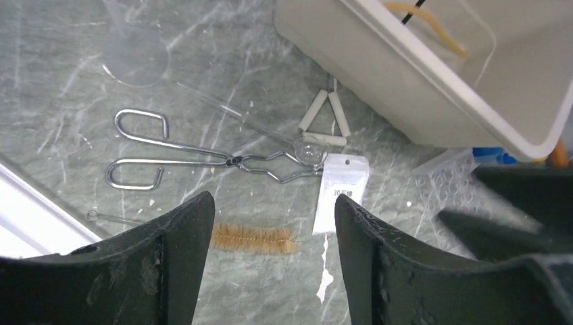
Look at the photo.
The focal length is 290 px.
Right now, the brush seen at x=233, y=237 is 16.2 cm from the gripper tips.
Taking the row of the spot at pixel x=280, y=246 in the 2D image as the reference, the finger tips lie above it.
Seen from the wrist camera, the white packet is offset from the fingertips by 7.4 cm to the right.
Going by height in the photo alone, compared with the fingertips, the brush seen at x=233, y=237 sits lower.
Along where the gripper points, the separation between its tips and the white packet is 12.6 cm.
